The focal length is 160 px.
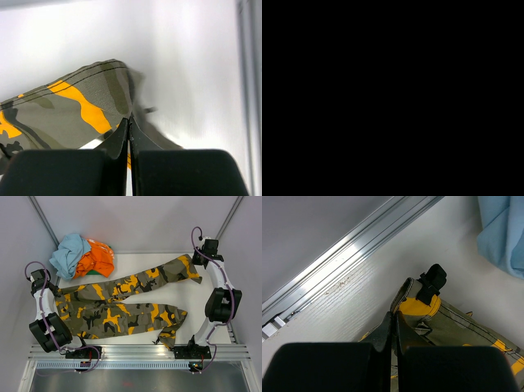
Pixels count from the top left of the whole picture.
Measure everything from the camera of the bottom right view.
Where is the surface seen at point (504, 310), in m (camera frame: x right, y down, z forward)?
(0.213, 0.032, 0.309)

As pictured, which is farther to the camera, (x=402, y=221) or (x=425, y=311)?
(x=402, y=221)

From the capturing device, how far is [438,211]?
26.3 centimetres

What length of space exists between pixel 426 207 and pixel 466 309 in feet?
0.633

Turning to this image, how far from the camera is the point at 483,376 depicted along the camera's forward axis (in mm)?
30

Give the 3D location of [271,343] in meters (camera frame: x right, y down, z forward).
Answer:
(-0.211, 0.084, 0.271)

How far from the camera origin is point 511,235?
0.169 meters

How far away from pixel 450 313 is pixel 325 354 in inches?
7.38

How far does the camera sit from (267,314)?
0.264 meters

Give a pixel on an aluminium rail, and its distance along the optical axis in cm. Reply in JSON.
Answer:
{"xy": [356, 247], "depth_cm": 25.8}

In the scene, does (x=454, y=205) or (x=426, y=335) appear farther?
(x=454, y=205)

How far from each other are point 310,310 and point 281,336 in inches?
2.69

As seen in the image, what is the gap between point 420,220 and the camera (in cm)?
26.2

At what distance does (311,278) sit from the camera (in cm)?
25.9

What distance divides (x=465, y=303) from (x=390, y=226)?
19.2 cm

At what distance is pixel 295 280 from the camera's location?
258 mm

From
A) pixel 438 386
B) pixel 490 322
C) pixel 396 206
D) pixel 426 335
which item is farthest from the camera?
pixel 490 322

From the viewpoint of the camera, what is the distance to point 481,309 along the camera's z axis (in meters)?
0.302
